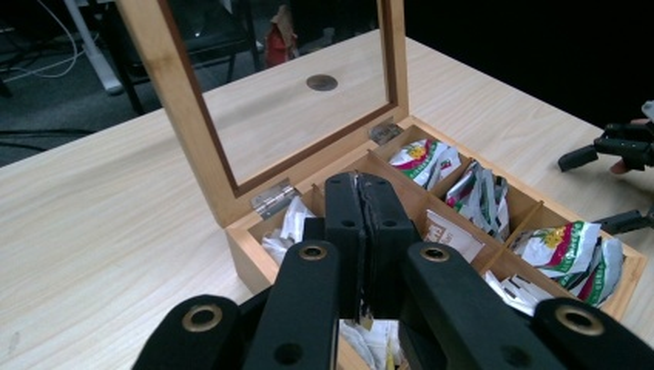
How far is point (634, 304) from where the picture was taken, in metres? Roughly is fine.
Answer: 0.31 metres
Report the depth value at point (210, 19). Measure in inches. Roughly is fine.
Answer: 8 inches
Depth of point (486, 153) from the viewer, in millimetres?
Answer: 441 millimetres
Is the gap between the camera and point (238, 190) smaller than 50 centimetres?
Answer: yes
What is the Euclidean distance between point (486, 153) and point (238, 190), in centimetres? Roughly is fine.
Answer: 34 centimetres
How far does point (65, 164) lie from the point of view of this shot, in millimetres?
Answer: 389 millimetres
